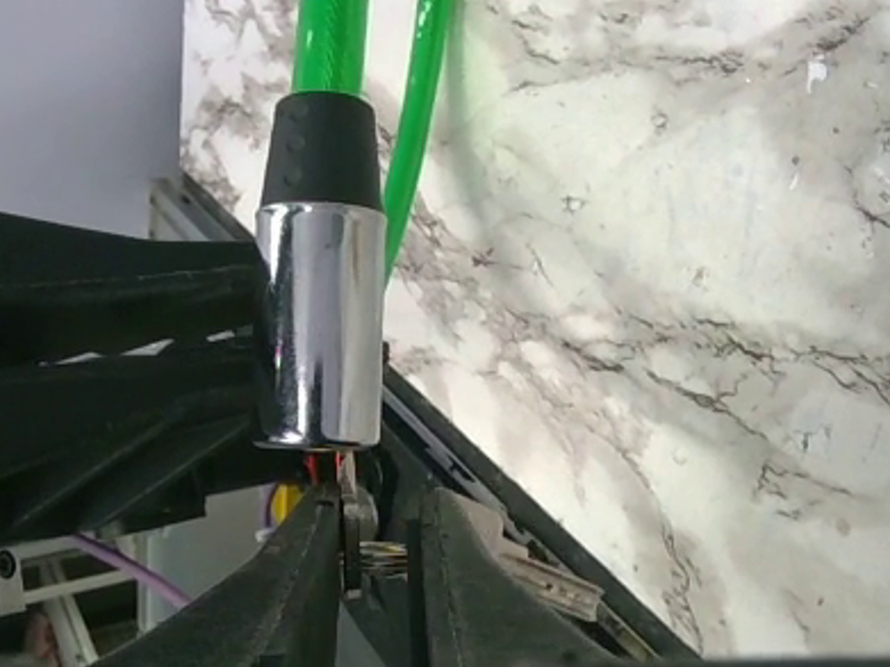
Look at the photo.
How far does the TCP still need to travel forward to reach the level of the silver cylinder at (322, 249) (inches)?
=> 1.0
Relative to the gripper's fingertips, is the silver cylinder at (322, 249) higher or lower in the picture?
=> higher
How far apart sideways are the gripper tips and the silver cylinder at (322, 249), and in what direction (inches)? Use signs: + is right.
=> -0.4
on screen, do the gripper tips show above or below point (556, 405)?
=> below
